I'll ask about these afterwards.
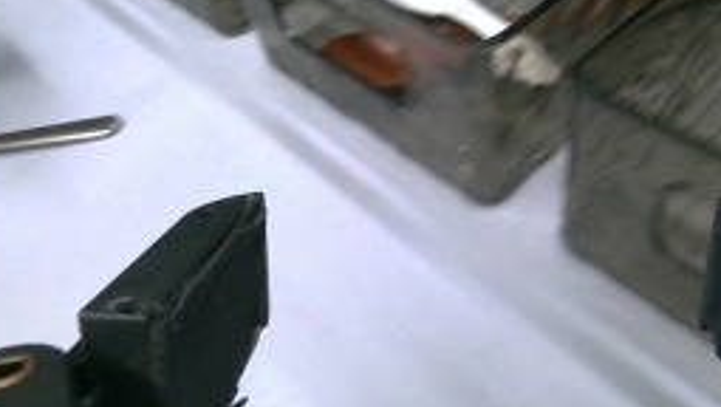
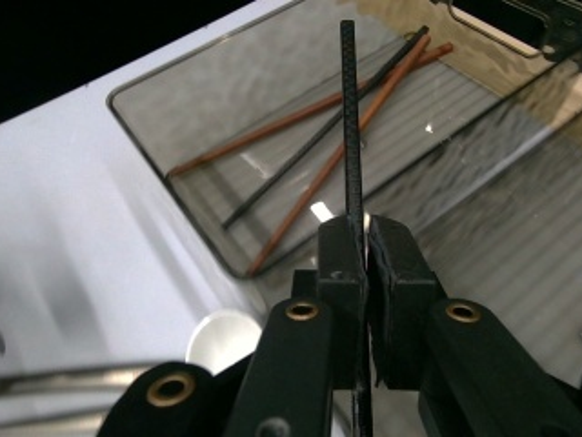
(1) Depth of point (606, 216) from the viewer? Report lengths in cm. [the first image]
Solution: approximately 17.8 cm
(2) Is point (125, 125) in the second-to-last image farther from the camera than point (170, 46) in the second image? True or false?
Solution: false
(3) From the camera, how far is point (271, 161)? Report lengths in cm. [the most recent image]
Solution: approximately 29.2 cm
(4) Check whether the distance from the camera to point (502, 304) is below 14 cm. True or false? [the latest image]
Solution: false
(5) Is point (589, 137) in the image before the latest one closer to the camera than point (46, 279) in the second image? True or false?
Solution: true
